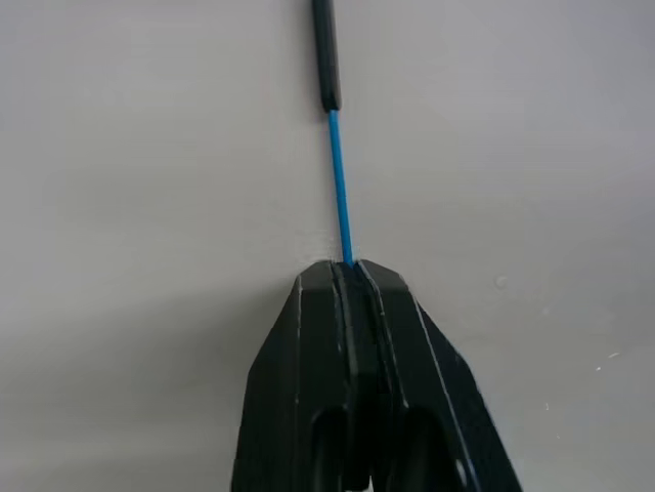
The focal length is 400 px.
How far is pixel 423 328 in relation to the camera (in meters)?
0.07

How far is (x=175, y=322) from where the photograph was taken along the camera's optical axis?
103mm

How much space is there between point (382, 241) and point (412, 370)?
0.05m

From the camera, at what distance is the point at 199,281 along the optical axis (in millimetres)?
103

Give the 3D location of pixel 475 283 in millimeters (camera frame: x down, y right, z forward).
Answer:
(11, 41, 110)

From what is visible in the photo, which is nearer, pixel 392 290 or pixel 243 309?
pixel 392 290

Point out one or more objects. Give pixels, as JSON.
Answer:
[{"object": "thin wire handle", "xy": [338, 175]}]

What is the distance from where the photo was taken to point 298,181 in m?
0.10

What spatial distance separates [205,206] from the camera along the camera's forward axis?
102 mm

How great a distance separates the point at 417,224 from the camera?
0.11 m

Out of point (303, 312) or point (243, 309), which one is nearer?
point (303, 312)

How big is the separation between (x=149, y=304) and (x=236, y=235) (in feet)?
0.09

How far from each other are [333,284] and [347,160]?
0.04 meters

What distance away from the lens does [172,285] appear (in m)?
0.10

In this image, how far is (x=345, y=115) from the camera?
0.10 m

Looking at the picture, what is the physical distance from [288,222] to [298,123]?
25 millimetres

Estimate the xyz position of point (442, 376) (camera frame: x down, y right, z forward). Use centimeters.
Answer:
(2.0, 1.8, 6.1)
